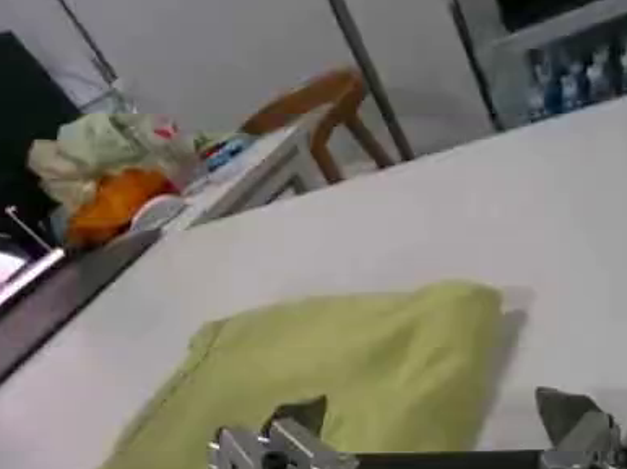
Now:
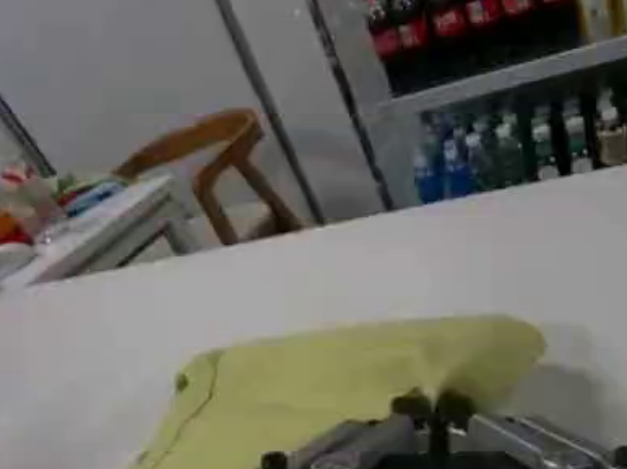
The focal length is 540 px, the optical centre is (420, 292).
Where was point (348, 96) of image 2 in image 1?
[466, 39]
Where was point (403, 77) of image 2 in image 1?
[524, 9]
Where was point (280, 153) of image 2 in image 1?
[378, 112]
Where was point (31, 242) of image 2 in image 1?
[180, 194]
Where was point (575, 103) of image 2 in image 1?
out of view
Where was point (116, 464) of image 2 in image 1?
[340, 347]
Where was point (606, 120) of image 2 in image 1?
out of view
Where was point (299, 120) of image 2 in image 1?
[399, 78]
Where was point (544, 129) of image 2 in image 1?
out of view
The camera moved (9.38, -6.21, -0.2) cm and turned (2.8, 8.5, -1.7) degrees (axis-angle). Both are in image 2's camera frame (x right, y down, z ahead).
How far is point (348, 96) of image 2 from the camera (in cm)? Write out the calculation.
In image 1: (466, 39)
Lens distortion: small
Corrected for the turn = (466, 39) rotated by (-2.8, -8.5, 1.7) degrees = (393, 71)
Shift in x = 393 - 348 = 45 px
Pixels from centre = 393 - 420 = -27 px
Depth = (focal length × move right - pixels from centre × move ahead) / shift = (540 × 9.38 - (-27) × (-0.2)) / 45 = (5065.2 - 5.4) / 45 = 5059.8 / 45 = 112.4 cm
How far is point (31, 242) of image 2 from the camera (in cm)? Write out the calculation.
In image 1: (180, 194)
Lens distortion: small
Corrected for the turn = (180, 194) rotated by (-2.8, -8.5, 1.7) degrees = (82, 205)
Shift in x = 82 - 31 = 51 px
Pixels from centre = 82 - 420 = -338 px
Depth = (focal length × move right - pixels from centre × move ahead) / shift = (540 × 9.38 - (-338) × (-0.2)) / 51 = (5065.2 - 67.6) / 51 = 4997.6 / 51 = 98.0 cm
